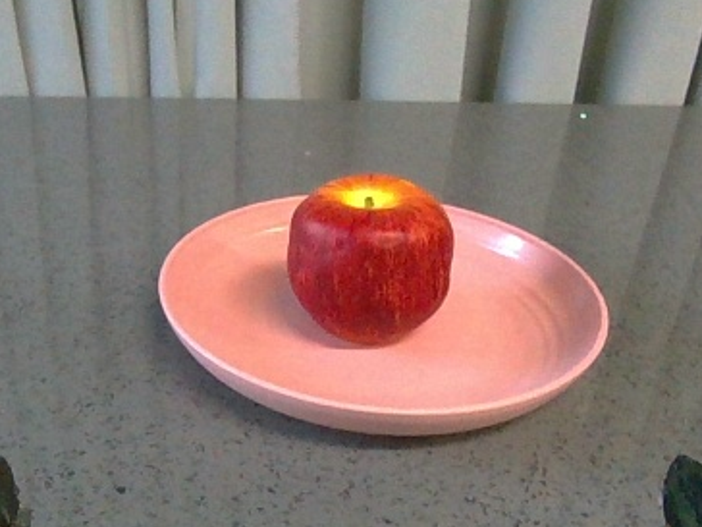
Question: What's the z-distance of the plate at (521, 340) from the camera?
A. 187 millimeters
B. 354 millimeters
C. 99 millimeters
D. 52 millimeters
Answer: B

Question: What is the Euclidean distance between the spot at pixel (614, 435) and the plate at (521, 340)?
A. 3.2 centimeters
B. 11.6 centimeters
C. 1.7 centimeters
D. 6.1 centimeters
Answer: D

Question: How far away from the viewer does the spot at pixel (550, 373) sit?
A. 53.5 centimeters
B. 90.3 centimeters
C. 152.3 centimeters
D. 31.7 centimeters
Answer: D

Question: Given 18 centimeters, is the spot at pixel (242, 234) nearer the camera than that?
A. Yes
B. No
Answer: B

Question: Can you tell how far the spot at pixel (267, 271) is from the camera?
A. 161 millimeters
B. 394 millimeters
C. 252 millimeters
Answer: B

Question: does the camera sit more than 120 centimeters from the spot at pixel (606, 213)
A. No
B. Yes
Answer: A

